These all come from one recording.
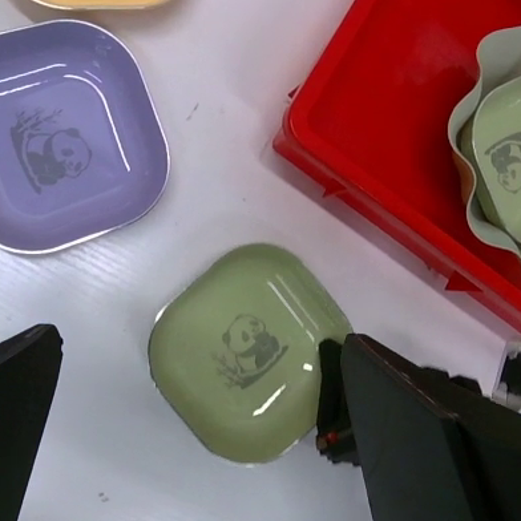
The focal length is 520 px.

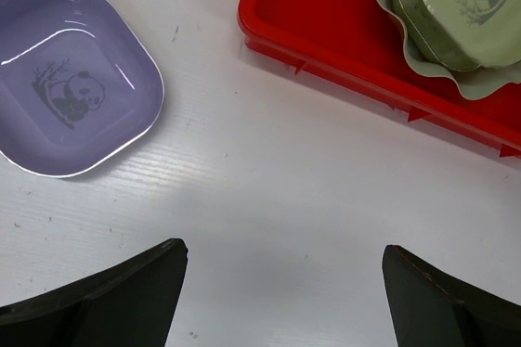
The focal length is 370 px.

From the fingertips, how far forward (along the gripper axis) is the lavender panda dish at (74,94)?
It's 20.4 cm.

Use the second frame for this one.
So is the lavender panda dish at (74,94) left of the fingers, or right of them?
That's left.

